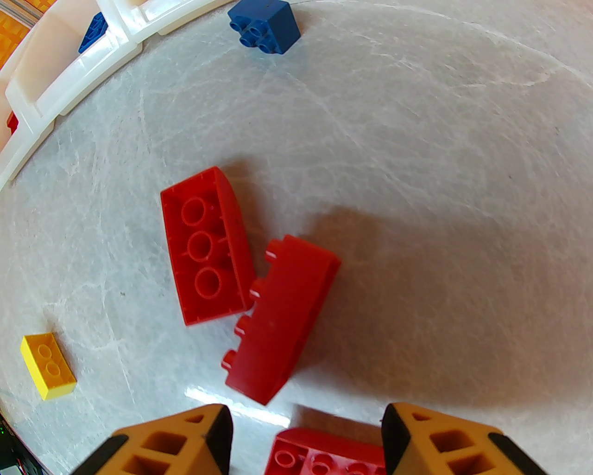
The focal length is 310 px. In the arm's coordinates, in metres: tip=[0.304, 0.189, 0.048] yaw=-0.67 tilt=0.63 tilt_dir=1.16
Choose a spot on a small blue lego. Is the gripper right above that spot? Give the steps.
Small blue lego: pixel (266, 25)
Spot straight below the gripper: (323, 373)
Gap right in the picture ≈ -0.022 m
Gap up in the picture ≈ 0.175 m
Picture right, in the arm's axes = (cos(yaw), sin(yaw)) = (cos(-0.67), sin(-0.67)) = (0.784, -0.621)
Picture up, in the arm's axes = (-sin(yaw), cos(yaw)) = (0.621, 0.784)
Move = gap right * picture right + gap up * picture up = -0.022 * (0.784, -0.621) + 0.175 * (0.621, 0.784) = (0.091, 0.151) m
New position = tip + move = (0.304, 0.189) + (0.091, 0.151) = (0.395, 0.340) m
Length of the move = sqrt(0.091^2 + 0.151^2) = 0.176 m
Lined up (within 0.02 m)? 0.176 >= 0.02, so no
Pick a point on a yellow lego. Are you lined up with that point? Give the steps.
Yellow lego: pixel (54, 380)
Spot straight below the gripper: (323, 373)
Gap right in the picture ≈ -0.189 m
Gap up in the picture ≈ -0.032 m
Picture right, in the arm's axes = (cos(yaw), sin(yaw)) = (cos(-0.67), sin(-0.67)) = (0.784, -0.621)
Picture up, in the arm's axes = (-sin(yaw), cos(yaw)) = (0.621, 0.784)
Move = gap right * picture right + gap up * picture up = -0.189 * (0.784, -0.621) + (-0.032) * (0.621, 0.784) = (-0.168, 0.092) m
New position = tip + move = (0.304, 0.189) + (-0.168, 0.092) = (0.136, 0.281) m
Length of the move = sqrt((-0.168)^2 + 0.092^2) = 0.192 m
Lined up (within 0.02 m)? 0.192 >= 0.02, so no
